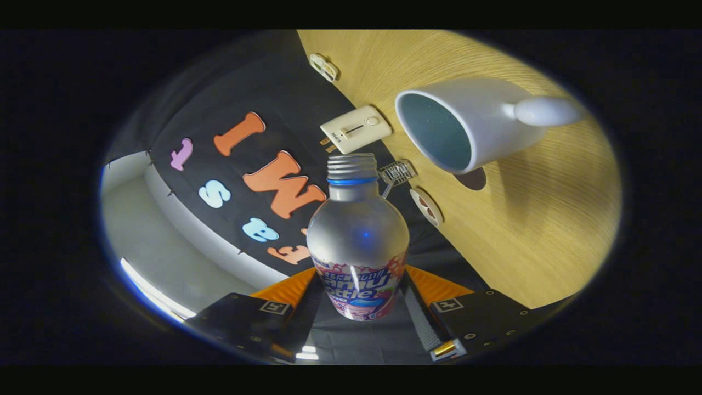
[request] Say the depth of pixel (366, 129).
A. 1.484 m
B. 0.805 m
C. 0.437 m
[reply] C
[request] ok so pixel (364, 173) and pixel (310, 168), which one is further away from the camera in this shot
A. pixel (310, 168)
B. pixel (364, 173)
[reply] A
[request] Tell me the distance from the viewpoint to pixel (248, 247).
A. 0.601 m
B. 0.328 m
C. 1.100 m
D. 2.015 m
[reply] C
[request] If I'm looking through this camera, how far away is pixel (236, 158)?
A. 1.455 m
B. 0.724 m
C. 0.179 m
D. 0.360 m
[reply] B
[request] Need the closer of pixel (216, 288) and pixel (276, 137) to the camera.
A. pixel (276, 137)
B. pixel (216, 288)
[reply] A
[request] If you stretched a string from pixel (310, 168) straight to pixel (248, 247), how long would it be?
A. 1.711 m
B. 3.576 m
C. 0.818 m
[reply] C
